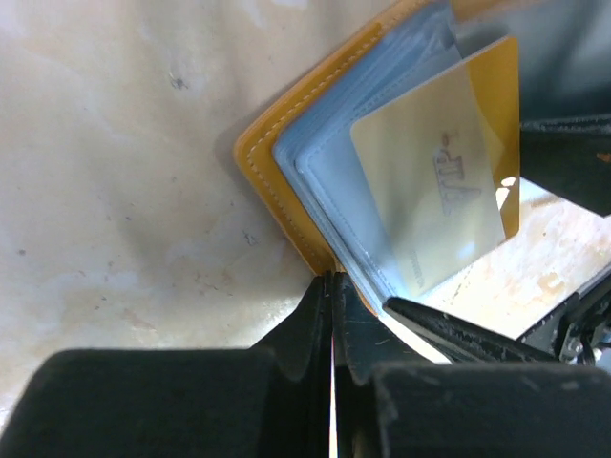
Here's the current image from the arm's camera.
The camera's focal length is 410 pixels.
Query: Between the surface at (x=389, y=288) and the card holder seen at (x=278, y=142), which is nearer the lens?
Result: card holder seen at (x=278, y=142)
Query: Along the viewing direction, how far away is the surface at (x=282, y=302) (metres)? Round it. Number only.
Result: 0.15
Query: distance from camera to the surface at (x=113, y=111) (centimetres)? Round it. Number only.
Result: 9
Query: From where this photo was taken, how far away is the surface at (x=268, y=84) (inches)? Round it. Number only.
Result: 4
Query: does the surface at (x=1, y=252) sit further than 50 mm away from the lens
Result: yes
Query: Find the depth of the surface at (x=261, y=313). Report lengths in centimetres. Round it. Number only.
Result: 14
